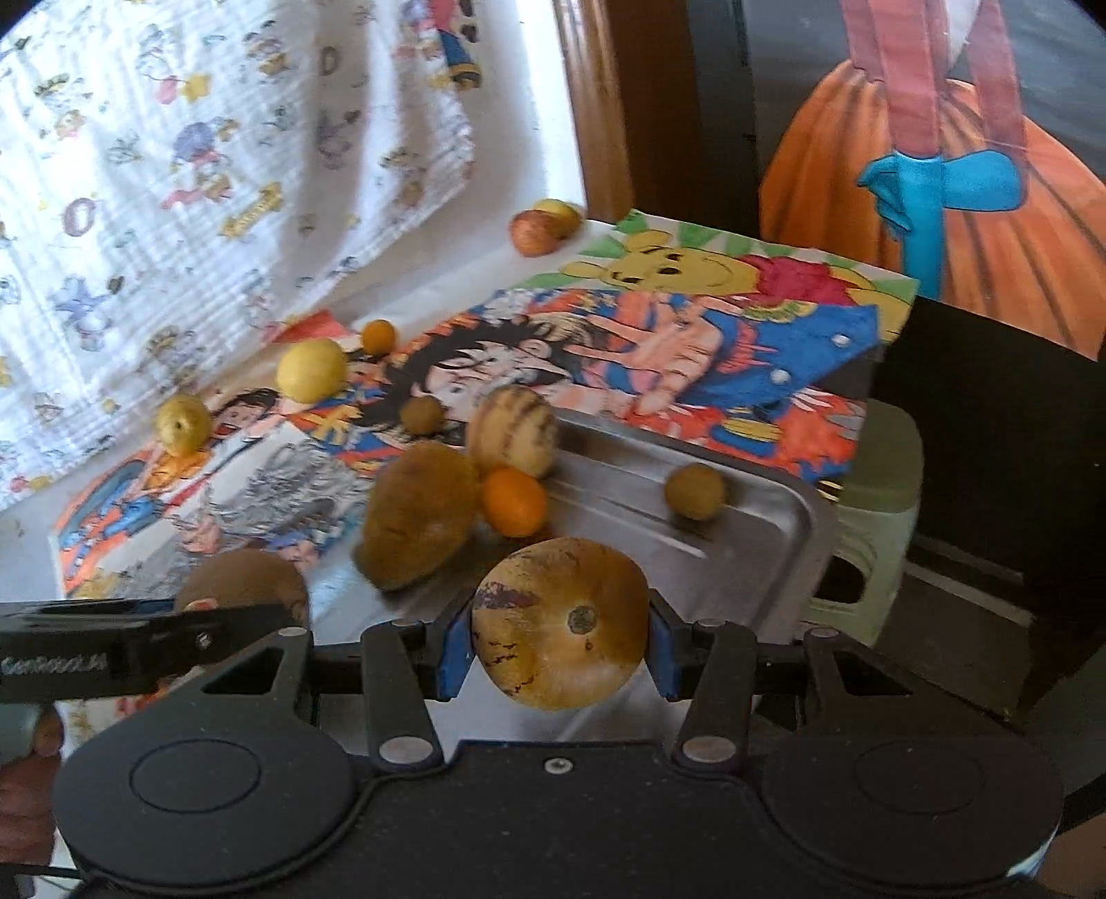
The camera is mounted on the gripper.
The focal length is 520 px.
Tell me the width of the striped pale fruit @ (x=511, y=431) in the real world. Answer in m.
About 0.046 m
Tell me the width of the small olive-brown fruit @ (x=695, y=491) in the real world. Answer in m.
About 0.028 m
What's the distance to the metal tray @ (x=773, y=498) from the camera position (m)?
About 0.220 m
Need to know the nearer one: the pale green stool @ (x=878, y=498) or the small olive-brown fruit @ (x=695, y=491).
The small olive-brown fruit
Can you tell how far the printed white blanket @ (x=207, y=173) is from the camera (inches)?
About 12.2 in
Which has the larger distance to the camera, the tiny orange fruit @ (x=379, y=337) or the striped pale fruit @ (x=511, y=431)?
The tiny orange fruit
